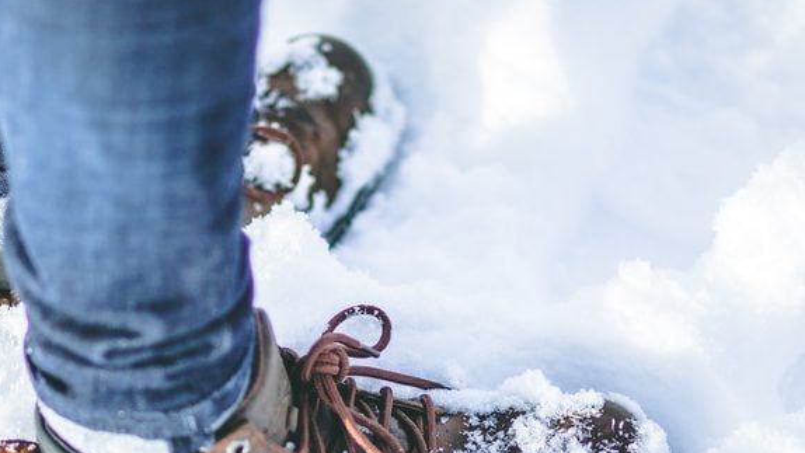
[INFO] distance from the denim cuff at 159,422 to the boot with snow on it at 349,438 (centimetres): 12
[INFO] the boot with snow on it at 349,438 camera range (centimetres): 52
